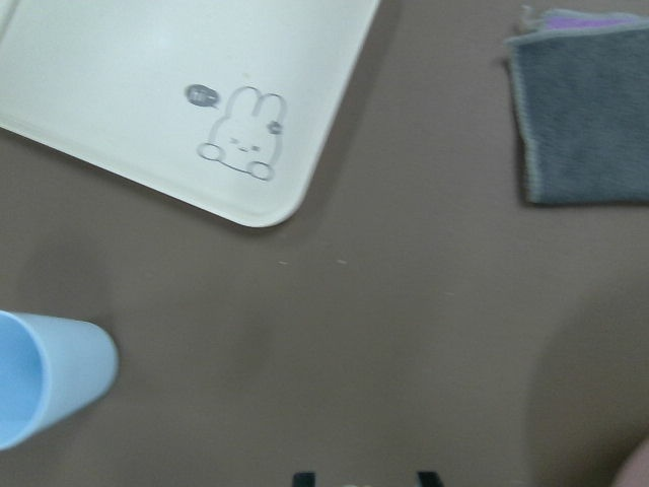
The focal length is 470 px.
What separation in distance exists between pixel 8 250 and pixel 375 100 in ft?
1.00

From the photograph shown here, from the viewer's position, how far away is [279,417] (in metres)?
0.32

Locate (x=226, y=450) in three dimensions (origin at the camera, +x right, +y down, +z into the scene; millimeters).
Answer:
(-68, 143, 321)

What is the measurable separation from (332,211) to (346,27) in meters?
0.14

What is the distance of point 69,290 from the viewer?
13.94 inches

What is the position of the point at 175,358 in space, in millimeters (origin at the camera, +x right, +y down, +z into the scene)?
(-107, 83, 335)

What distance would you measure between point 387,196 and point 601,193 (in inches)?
5.27

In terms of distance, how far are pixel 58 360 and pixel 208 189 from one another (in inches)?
5.81

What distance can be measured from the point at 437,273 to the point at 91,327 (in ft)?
0.81

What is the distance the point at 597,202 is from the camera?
30.4 cm

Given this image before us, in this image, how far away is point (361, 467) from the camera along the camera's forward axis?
307 millimetres

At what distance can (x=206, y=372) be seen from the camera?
330 mm

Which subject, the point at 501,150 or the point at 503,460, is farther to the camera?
the point at 501,150

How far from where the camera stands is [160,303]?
1.120ft

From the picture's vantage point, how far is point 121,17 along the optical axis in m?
0.38

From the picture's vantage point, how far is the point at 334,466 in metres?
0.31

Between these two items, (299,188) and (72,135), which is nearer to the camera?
(299,188)

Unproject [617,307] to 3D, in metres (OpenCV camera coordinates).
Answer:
(0.184, 0.042, 0.295)

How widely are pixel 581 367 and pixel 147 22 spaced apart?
401 millimetres

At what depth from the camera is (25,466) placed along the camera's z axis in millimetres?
342
